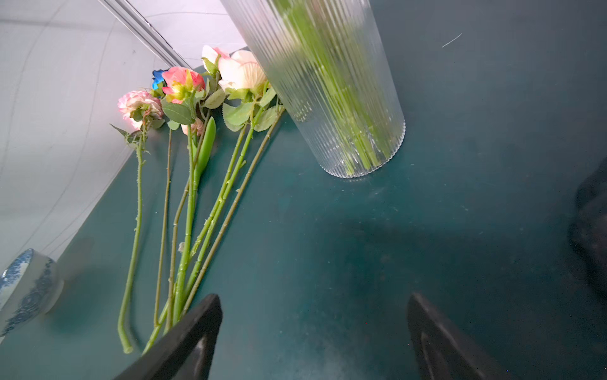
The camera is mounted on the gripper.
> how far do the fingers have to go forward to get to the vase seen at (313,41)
around 0.085 meters
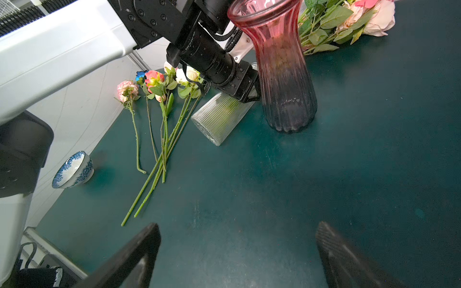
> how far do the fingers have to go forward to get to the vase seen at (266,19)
around 0.158 meters
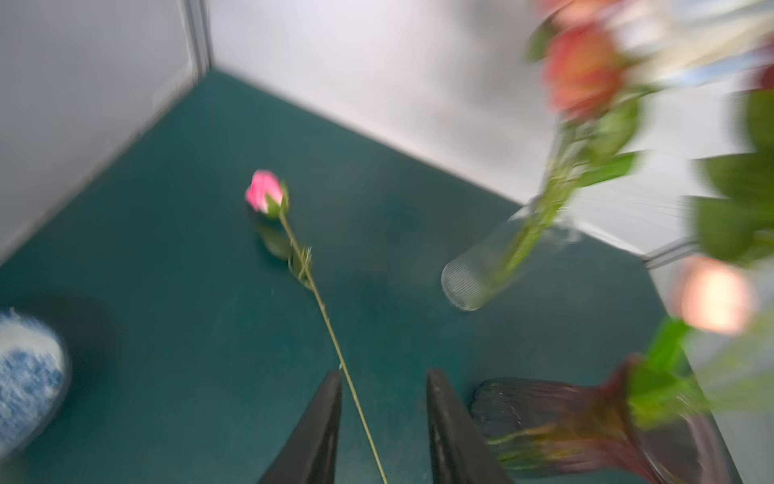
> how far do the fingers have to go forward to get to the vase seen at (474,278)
around 0.273 meters
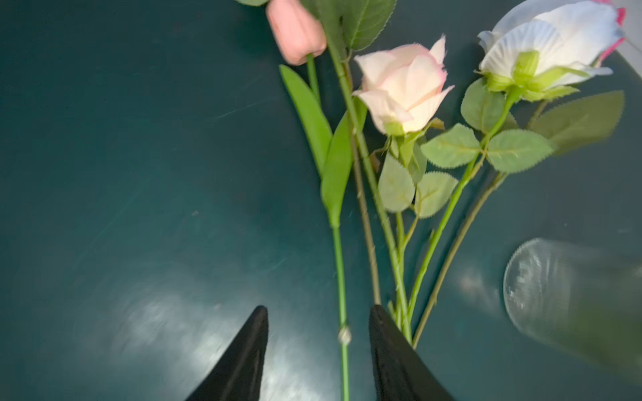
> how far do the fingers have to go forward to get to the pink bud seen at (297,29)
around 0.119 meters
